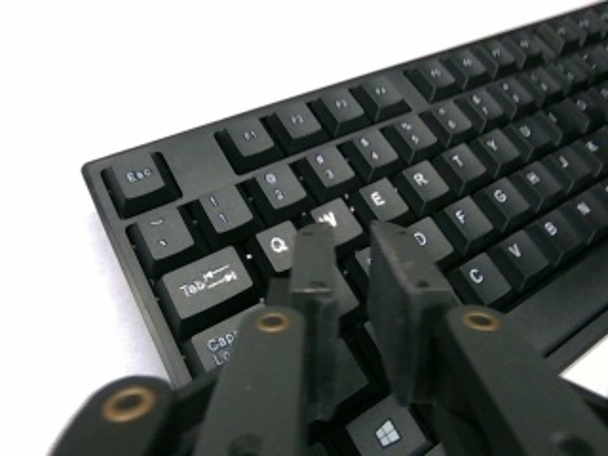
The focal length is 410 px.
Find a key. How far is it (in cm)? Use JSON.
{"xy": [206, 289], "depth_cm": 11.4}
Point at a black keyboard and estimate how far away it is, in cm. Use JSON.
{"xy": [525, 145], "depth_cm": 16.3}
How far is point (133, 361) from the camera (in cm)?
12.1
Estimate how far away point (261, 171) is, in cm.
13.7
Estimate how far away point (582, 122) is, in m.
0.18
